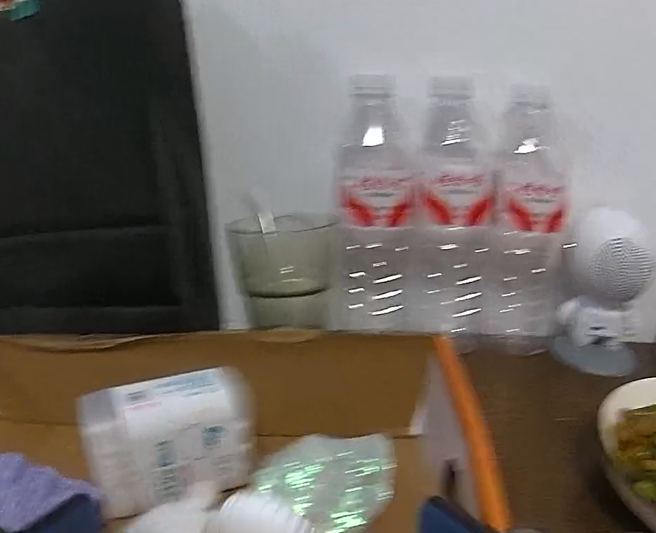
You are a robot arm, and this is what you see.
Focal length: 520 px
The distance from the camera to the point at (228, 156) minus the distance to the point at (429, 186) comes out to 6 cm.
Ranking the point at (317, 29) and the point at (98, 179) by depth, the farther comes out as the point at (317, 29).
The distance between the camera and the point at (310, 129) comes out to 45 cm.
